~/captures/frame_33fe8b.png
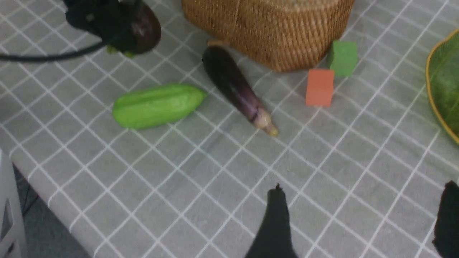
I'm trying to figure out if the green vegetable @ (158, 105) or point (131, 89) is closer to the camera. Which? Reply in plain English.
That's the green vegetable @ (158, 105).
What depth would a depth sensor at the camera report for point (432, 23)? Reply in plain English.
It's about 551 mm away.
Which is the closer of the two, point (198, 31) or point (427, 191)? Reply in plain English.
Point (427, 191) is the nearer one.
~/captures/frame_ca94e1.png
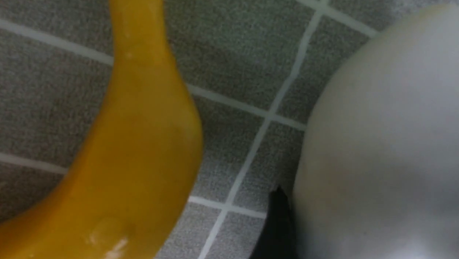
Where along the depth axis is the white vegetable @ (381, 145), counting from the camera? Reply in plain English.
73 mm, roughly.
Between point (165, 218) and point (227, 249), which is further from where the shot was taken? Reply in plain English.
Point (227, 249) is farther.
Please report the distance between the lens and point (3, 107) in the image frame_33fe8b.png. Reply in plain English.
491 mm, roughly.
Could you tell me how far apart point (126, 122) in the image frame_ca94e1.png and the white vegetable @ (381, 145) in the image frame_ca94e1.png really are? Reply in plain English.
It's about 60 mm.
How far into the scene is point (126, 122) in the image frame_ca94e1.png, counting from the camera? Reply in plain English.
I'd say 82 mm.
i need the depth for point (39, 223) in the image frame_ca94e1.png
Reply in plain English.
Close to 84 mm.
